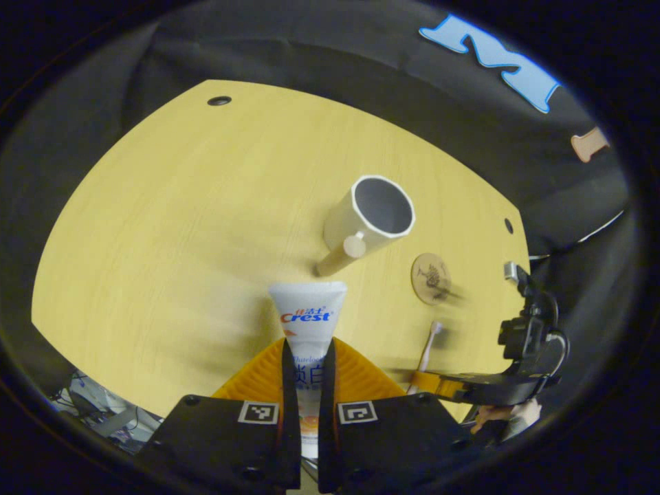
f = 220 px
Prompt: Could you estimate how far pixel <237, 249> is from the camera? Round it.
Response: Looks like 28 centimeters.

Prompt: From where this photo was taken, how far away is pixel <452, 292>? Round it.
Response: 37 centimeters from the camera.

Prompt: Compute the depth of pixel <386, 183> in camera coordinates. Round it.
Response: About 26 centimeters from the camera.

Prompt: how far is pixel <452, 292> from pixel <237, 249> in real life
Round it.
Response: Estimated: 39 centimeters.

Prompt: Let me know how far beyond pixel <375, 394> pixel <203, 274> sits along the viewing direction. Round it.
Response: That's about 17 centimeters.

